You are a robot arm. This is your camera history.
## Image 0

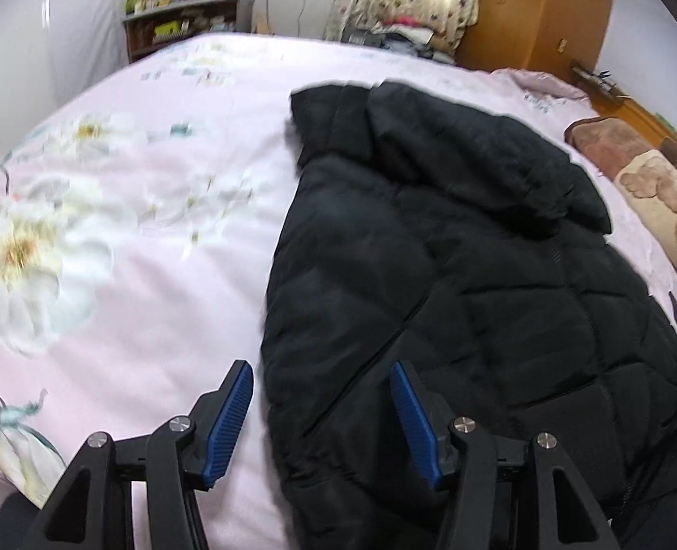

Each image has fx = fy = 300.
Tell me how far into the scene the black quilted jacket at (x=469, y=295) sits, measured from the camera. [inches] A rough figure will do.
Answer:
Around 7 inches
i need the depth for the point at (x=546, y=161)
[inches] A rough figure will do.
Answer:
Around 12 inches
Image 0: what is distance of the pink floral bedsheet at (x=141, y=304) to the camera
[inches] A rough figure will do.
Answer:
Around 6 inches
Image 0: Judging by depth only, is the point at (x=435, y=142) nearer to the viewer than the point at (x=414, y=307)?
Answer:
No
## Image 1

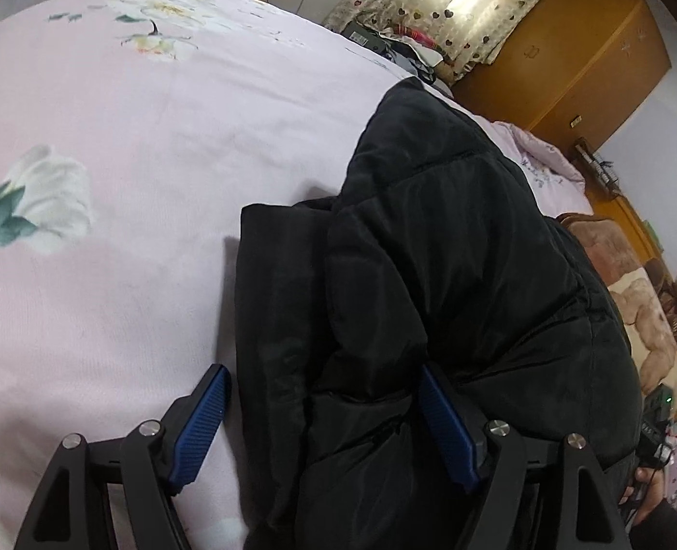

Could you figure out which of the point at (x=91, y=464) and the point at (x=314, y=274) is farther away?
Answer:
The point at (x=314, y=274)
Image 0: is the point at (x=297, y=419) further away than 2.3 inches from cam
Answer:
Yes
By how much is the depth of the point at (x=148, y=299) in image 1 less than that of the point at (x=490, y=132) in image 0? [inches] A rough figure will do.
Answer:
7 inches
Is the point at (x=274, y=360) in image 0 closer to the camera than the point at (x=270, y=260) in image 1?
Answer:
No
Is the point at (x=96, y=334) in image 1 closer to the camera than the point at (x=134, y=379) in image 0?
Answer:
Yes
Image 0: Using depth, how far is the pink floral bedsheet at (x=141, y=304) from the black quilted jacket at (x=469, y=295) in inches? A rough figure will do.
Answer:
Around 9 inches
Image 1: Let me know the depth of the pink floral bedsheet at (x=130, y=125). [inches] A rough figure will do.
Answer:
Around 5 inches
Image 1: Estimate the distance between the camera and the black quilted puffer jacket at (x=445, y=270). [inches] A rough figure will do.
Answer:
Around 4 inches
